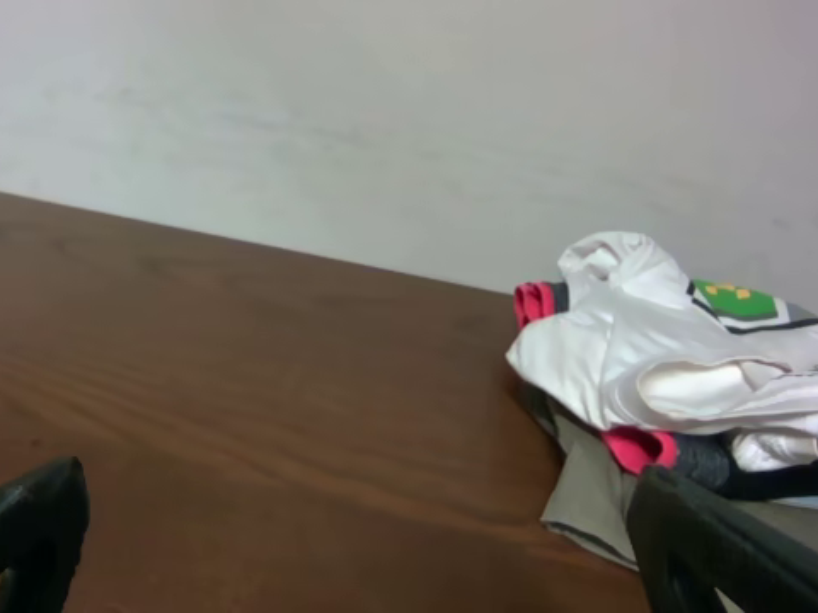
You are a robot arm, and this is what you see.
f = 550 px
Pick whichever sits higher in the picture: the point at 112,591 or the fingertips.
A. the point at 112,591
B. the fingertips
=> B.
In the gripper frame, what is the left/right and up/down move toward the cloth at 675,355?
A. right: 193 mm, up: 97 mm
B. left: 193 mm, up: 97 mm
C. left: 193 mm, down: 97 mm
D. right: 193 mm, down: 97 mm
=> D.
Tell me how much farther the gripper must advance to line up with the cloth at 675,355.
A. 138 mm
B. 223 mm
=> B.
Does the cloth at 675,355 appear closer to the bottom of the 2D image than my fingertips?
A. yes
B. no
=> B.
